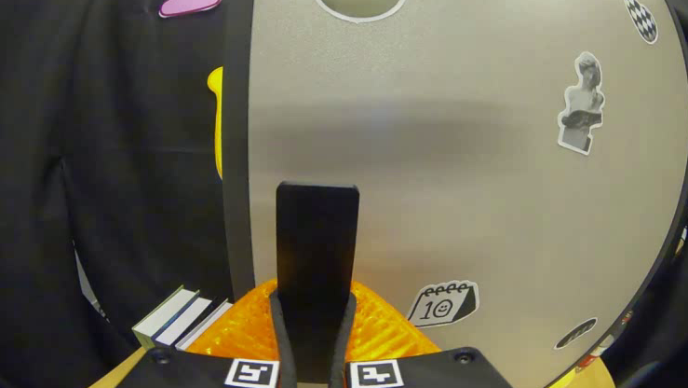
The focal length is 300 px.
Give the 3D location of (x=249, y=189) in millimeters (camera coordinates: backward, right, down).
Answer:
(-141, -45, -2)

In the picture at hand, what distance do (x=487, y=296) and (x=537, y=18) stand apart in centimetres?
18.2

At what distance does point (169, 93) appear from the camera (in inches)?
22.30

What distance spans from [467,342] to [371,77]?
20.1 centimetres

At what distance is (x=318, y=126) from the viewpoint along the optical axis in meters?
0.134

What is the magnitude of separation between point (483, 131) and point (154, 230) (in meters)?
0.739

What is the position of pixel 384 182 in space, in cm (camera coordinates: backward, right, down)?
(-14.2, 1.9, -0.6)

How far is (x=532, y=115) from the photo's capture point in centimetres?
12.8

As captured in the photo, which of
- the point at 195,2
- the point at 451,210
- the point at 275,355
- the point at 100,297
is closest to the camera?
the point at 275,355

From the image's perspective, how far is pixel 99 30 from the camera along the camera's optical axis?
1.701 feet

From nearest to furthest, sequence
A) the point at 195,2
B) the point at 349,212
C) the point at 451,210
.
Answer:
the point at 349,212
the point at 451,210
the point at 195,2

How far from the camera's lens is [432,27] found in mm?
118

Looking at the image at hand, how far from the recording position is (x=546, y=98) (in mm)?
124

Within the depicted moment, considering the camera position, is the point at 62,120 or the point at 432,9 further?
the point at 62,120

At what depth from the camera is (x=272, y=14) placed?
0.118 meters

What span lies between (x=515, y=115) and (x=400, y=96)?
60mm

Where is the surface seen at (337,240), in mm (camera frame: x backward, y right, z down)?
(-110, -2, 19)

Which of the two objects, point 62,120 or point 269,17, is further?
point 62,120

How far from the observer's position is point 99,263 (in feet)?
2.169

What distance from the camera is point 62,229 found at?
59.0 cm

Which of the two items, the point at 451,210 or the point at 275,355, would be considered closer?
the point at 275,355

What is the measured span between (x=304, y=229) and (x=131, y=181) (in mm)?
704

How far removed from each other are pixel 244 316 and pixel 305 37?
0.452 feet
